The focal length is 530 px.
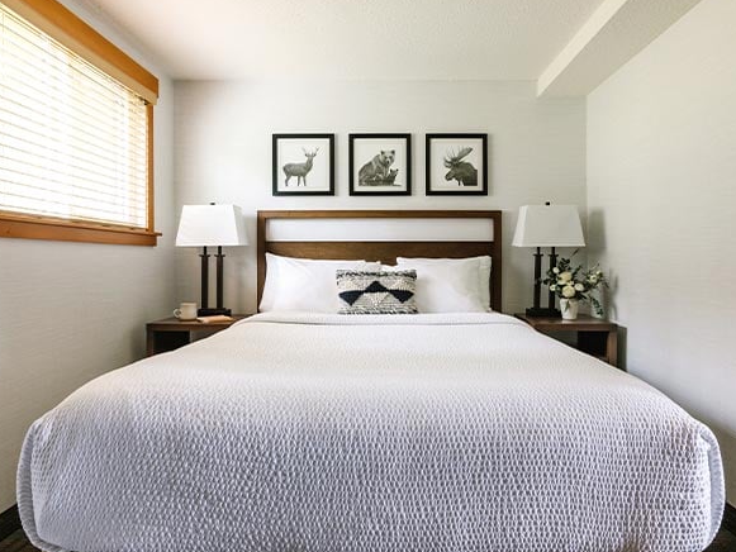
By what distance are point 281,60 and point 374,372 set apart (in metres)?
2.54

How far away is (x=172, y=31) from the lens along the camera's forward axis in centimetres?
304

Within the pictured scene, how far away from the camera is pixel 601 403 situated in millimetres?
1391

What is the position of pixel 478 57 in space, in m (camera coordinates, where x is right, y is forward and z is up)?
(0.70, 3.40, 1.39)

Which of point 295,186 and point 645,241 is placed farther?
point 295,186

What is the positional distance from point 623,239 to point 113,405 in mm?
3030

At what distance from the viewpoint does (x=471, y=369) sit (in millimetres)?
1707

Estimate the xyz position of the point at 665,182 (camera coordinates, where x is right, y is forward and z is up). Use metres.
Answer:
(1.56, 2.79, 0.49)

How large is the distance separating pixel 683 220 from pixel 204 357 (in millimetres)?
2316

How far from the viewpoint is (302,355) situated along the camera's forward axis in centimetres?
196

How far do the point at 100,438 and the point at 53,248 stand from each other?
4.93 ft

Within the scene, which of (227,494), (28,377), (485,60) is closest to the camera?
(227,494)

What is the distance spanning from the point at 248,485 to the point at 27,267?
1638mm

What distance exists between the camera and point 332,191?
12.7 feet

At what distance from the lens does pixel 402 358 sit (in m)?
1.89

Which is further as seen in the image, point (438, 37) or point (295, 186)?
point (295, 186)

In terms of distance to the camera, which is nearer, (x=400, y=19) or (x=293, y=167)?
(x=400, y=19)

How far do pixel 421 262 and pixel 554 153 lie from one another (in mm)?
1298

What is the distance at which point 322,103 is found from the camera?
384 cm

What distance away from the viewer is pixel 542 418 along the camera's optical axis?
1.35 m

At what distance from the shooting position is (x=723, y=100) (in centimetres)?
228

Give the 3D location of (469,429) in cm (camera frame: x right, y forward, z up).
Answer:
(25, 133, -38)

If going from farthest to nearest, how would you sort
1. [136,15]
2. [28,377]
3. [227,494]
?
[136,15] > [28,377] > [227,494]
